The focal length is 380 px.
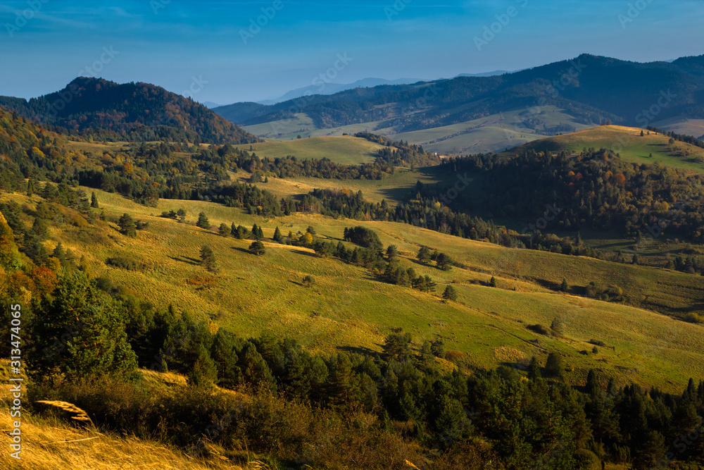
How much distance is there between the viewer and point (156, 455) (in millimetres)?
12117

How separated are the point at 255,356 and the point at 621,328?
79.9m

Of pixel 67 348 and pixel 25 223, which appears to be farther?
pixel 25 223

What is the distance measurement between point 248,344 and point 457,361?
119ft

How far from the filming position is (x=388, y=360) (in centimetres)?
4828

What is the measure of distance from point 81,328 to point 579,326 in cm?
8640

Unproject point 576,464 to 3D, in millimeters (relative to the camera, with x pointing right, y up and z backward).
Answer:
(15571, -15889, -26609)

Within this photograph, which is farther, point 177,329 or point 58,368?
point 177,329

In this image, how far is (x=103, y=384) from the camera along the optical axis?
1741 centimetres

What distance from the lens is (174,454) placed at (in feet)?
41.2

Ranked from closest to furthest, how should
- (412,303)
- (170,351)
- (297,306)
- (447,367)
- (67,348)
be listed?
(67,348), (170,351), (447,367), (297,306), (412,303)

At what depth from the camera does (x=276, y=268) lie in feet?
262

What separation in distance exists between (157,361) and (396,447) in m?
21.5

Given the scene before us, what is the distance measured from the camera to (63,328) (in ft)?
61.8

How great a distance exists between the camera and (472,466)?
16.7 metres

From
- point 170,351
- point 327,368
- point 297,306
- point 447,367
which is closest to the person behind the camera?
point 170,351

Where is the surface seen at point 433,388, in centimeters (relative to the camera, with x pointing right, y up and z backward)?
(733, -1383, -3453)

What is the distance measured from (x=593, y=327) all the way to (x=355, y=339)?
5389 centimetres

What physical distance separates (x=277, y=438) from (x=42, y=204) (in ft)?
242

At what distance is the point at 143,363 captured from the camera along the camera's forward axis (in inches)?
1202

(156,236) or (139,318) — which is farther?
(156,236)

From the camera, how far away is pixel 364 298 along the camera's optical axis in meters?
74.8

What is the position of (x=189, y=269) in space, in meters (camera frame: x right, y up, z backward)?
(-28.29, -6.01, -66.81)
